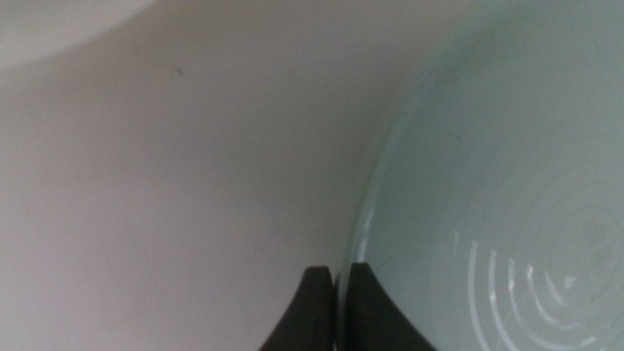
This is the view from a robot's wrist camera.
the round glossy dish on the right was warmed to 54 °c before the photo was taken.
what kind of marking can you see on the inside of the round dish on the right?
faint concentric rings
The spot at 373,97 is how far from the camera, in m? No need to be exact. Leave out the unit.
0.15
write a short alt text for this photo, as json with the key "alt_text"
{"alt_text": "a dark gripper tip at the rim of a pale, glossy round dish on a light surface"}
distance from camera to the spot at 19,210, in m? No need to be exact. Leave out the unit.
0.13
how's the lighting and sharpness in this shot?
it's dim and a bit soft, with some shiny reflections on the right.
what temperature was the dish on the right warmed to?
54 °c
Tell me the distance from the viewpoint to the point at pixel 522,179. Use m. No need to be exact. Leave out the unit.
0.13
The spot at 596,291 and the point at pixel 522,179: distance, in m? No need to be exact. Leave out the unit.
0.05
